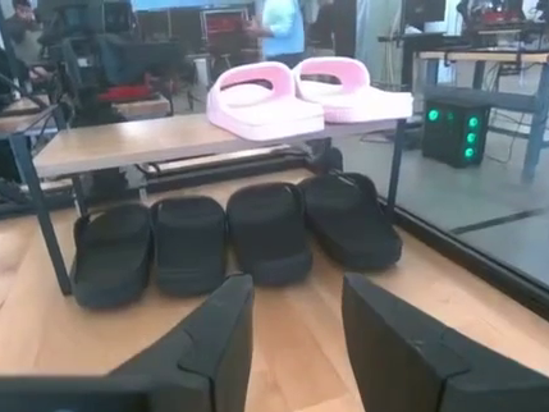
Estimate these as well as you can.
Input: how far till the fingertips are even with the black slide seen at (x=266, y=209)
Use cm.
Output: 42.1 cm.
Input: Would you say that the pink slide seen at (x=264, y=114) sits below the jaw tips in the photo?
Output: No.
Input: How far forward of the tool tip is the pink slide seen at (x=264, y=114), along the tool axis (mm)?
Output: 341 mm.
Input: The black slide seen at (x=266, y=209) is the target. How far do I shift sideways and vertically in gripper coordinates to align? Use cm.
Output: 0.5 cm left and 10.8 cm down.
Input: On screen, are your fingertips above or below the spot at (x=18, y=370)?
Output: Above.
